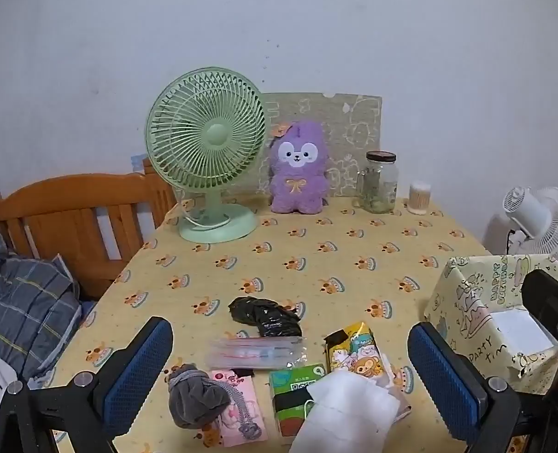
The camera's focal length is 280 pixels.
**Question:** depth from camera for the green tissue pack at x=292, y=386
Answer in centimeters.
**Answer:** Estimated at 22.6 centimeters.

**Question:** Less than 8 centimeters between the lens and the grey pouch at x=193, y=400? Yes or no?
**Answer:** no

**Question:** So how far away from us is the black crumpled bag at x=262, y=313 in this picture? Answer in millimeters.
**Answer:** The black crumpled bag at x=262, y=313 sits about 307 millimeters away.

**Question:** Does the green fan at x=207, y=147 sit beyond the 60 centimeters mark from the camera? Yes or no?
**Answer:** no

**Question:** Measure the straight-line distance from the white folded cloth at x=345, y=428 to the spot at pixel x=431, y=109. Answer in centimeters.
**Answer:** Around 76.1 centimeters.

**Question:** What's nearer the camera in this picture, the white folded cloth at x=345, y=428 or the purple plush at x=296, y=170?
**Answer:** The white folded cloth is in front.

